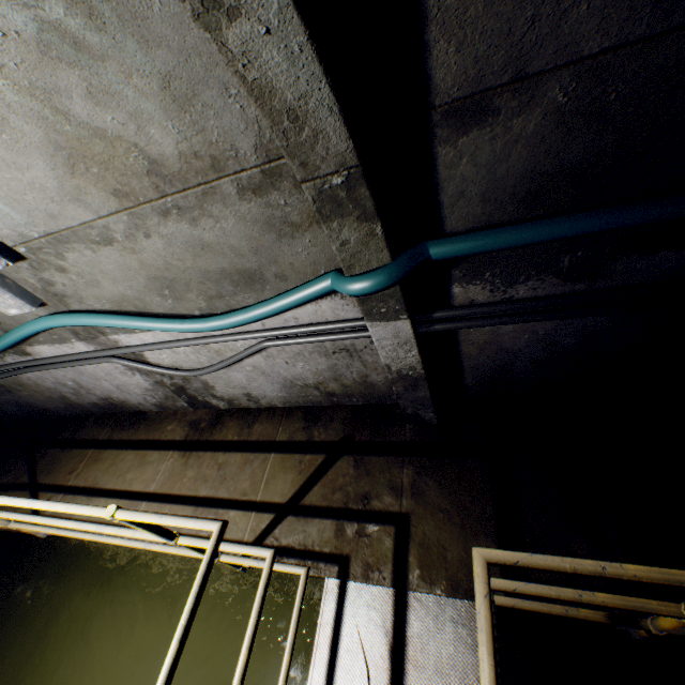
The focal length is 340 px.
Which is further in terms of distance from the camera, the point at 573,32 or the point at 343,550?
the point at 343,550

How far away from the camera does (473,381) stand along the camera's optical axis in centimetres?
271

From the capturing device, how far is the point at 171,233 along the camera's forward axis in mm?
2023

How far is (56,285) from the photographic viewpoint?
260 centimetres

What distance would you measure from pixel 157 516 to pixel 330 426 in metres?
1.72

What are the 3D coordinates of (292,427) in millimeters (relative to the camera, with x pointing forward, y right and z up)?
(3340, -485, -830)

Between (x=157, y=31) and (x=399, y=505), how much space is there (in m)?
2.82

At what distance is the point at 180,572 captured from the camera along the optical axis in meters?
3.64

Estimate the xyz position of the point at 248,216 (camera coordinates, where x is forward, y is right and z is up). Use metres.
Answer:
(1.85, -0.51, 0.68)

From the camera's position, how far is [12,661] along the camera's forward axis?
12.2 ft

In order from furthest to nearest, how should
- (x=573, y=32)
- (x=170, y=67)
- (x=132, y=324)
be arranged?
(x=132, y=324)
(x=170, y=67)
(x=573, y=32)

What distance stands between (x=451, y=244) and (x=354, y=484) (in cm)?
200

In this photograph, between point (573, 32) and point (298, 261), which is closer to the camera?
point (573, 32)

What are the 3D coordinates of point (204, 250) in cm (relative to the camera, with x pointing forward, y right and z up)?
(210, -84, 56)

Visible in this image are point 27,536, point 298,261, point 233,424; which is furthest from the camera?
point 27,536

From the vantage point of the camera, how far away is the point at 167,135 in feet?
4.85

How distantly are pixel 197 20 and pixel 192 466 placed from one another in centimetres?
347

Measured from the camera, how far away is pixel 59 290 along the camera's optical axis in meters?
2.65

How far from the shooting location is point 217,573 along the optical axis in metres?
3.50

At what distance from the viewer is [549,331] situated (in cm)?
219

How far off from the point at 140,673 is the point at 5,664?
1.86 meters

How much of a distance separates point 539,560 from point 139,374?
12.1 ft

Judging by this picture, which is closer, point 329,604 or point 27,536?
point 329,604
